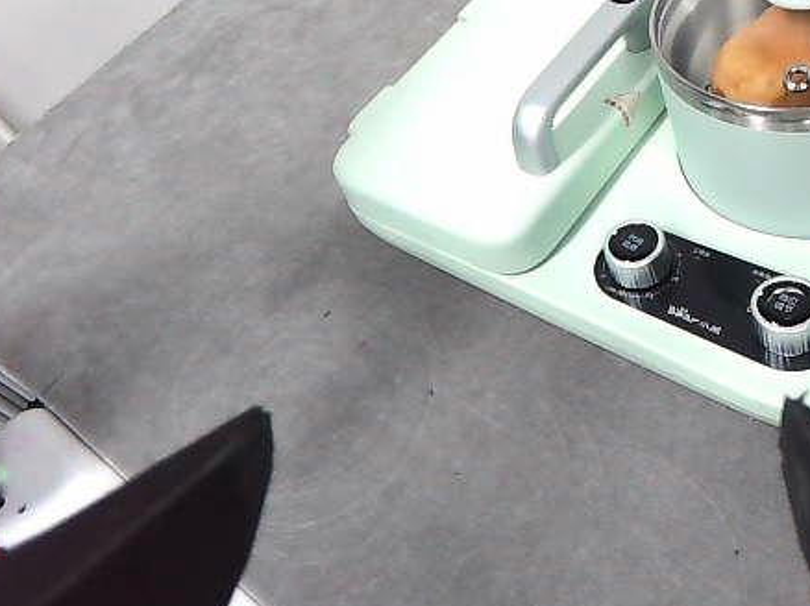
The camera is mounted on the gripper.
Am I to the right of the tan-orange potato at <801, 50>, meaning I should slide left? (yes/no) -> No.
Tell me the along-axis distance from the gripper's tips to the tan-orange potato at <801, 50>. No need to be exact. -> 0.30 meters.
